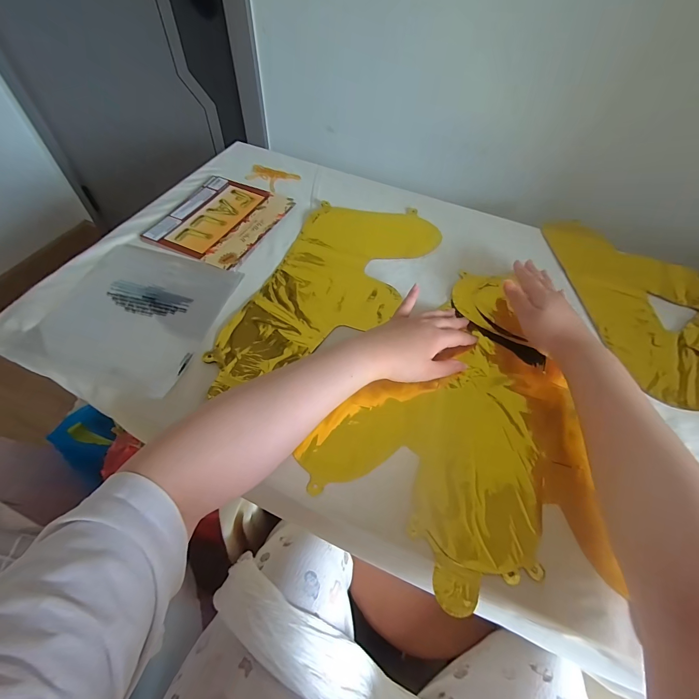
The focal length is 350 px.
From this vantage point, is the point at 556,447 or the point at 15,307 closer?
the point at 556,447

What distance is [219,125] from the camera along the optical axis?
3.271 feet

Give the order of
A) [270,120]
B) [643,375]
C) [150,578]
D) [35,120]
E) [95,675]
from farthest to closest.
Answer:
[35,120] > [270,120] > [643,375] > [150,578] > [95,675]

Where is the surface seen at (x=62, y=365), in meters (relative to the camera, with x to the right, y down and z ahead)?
(-0.333, 0.019, 0.402)

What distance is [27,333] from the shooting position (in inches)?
16.60

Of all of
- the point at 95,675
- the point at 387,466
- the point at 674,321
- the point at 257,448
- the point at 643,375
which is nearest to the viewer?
the point at 95,675

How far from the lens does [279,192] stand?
629 mm

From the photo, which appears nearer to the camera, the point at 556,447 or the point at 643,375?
the point at 556,447

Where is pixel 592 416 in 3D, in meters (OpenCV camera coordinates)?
(0.239, 0.066, 0.342)

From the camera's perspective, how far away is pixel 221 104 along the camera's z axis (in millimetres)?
940

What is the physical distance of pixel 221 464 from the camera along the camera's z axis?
0.965 feet

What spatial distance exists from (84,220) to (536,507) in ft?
7.139

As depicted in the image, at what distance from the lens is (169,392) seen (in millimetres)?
388

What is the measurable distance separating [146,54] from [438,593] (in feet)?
6.503

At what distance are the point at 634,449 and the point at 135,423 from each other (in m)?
0.474

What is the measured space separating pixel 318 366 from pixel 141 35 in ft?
5.656

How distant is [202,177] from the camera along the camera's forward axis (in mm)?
642

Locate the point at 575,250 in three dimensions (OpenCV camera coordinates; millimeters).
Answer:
(380, -167, 582)

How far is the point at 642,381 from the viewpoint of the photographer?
1.432 ft

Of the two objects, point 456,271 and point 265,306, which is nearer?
point 265,306

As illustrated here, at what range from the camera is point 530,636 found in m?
0.531

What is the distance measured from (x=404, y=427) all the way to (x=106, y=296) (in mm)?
428

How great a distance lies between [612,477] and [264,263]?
484 mm
